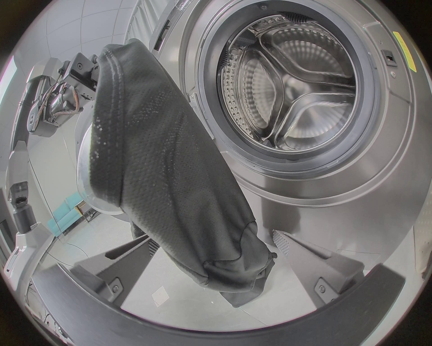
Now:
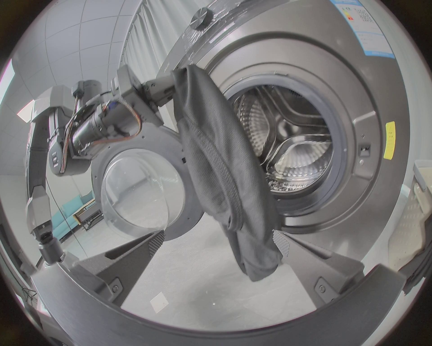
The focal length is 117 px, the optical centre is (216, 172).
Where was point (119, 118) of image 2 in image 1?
moved
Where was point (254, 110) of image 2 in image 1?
[256, 74]
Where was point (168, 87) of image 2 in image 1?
moved
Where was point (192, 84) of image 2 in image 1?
moved
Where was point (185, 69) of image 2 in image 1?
moved
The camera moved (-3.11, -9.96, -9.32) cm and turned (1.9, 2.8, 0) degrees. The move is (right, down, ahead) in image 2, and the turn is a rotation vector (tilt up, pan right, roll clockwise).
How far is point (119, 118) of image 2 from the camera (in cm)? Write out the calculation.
Same point in image 1: it moved, so can't triangulate
Estimated depth ≈ 11.2 cm
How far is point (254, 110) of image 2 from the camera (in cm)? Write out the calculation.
Same point in image 1: (256, 74)
Lens distortion: too large to triangulate
Estimated depth ≈ 48.8 cm
